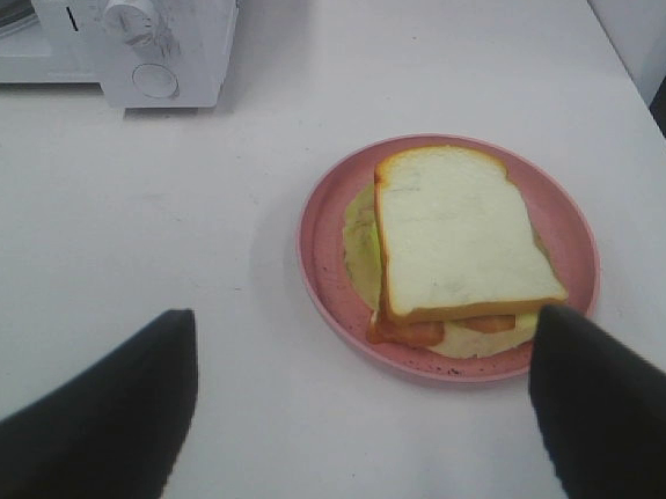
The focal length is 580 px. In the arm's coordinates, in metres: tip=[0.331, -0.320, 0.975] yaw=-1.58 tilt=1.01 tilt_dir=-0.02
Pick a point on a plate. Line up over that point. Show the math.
Plate: at (330, 233)
Spot straight below the gripper: below the image
Offset right in the image: about -0.013 m
Offset up in the image: about 0.193 m
Image right, in the arm's axes = (cos(yaw), sin(yaw)) = (cos(-1.58), sin(-1.58)) = (-0.009, -1.000)
Image up, in the arm's axes = (-sin(yaw), cos(yaw)) = (1.000, -0.009)
Move = offset right * image right + offset up * image up = -0.013 * (-0.009, -1.000) + 0.193 * (1.000, -0.009) = (0.193, 0.011) m
Target = tip + move = (0.331, -0.320) + (0.193, 0.011) = (0.524, -0.309) m
Length of the move = sqrt(0.193^2 + 0.011^2) = 0.193 m
Lined up before the move (within 0.02 m)? 0.193 >= 0.02, so no
